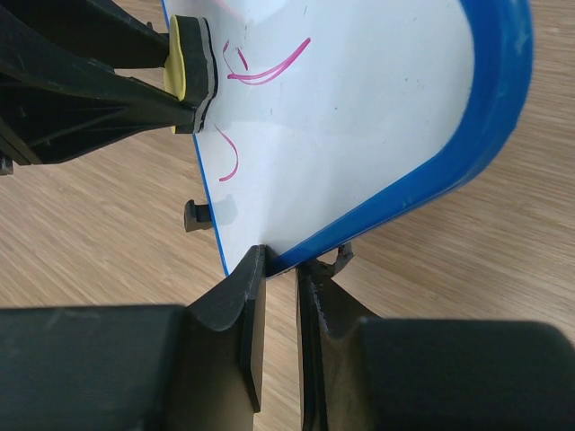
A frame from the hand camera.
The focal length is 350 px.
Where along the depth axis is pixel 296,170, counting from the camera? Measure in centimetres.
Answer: 11.4 centimetres.
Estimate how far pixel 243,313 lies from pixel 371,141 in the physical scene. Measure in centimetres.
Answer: 4.8 centimetres.
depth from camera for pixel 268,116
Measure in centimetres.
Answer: 12.4 centimetres.
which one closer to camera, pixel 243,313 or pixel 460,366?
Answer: Pixel 460,366.
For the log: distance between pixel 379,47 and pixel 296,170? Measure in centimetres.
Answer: 4.9 centimetres.
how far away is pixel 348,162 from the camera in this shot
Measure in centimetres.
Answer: 8.8 centimetres.
